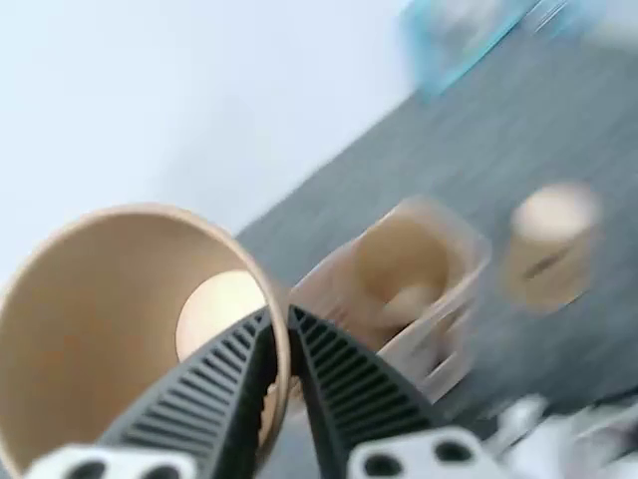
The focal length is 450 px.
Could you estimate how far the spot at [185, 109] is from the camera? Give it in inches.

20.9 inches.

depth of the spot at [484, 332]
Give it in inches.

16.8 inches.

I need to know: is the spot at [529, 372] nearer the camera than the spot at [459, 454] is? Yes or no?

No.

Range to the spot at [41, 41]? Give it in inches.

16.6 inches.

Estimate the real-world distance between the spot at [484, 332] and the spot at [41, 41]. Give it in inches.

19.4 inches.

